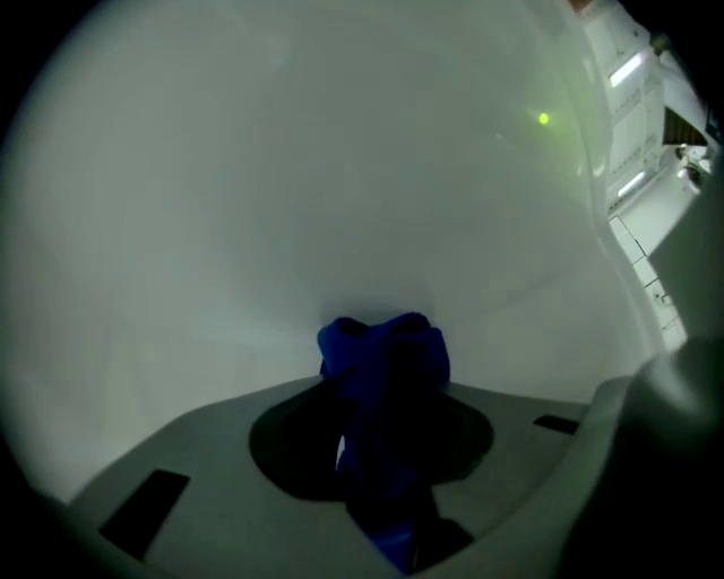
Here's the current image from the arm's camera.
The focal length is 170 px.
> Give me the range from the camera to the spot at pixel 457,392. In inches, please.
Close to 2.4 inches.
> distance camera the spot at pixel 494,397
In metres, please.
That's 0.051 metres.
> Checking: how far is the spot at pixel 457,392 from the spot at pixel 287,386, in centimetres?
Looks like 7.9 centimetres.
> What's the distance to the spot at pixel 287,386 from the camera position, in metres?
0.074 metres.
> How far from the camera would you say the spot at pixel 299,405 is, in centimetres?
5.8 centimetres.
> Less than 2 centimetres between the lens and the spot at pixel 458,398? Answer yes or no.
no
